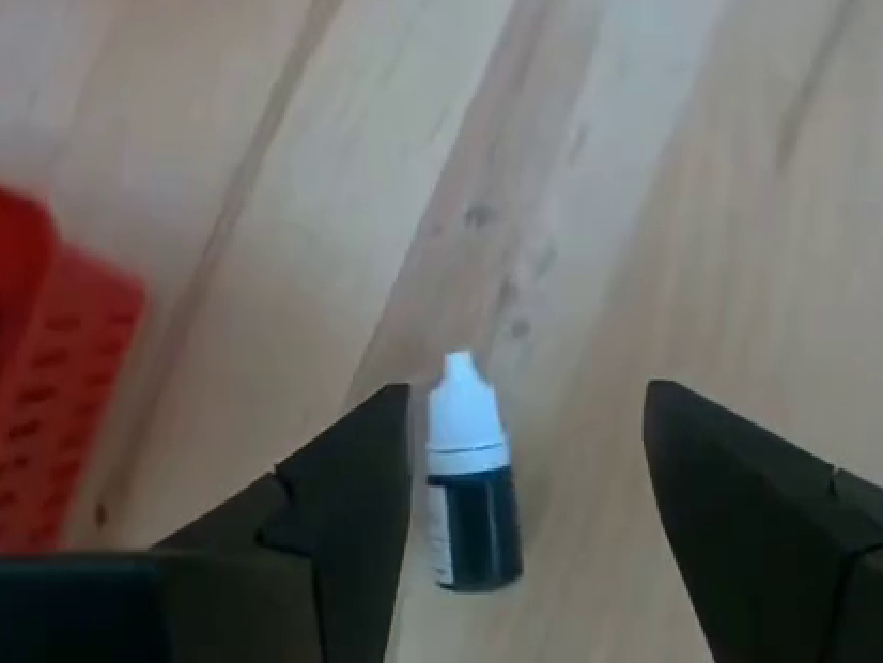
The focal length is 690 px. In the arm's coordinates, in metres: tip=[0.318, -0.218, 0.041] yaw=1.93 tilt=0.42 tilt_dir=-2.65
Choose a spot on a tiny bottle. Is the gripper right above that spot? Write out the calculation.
Tiny bottle: pixel (471, 492)
Spot straight below the gripper: (519, 383)
Gap right in the image ≈ -0.011 m
Gap up in the image ≈ -0.020 m
Image right, in the arm's axes = (cos(yaw), sin(yaw)) = (cos(1.93), sin(1.93)) = (-0.352, 0.936)
Image up, in the arm's axes = (-sin(yaw), cos(yaw)) = (-0.936, -0.352)
Move = gap right × image right + gap up × image up = -0.011 × (-0.352, 0.936) + (-0.020) × (-0.936, -0.352) = (0.023, -0.003) m
Goal = tip + move = (0.318, -0.218) + (0.023, -0.003) = (0.341, -0.221) m
Distance to move = √(0.023² + (-0.003)²) = 0.023 m
Lined up (within 0.02 m)? 0.023 ≥ 0.02, so no
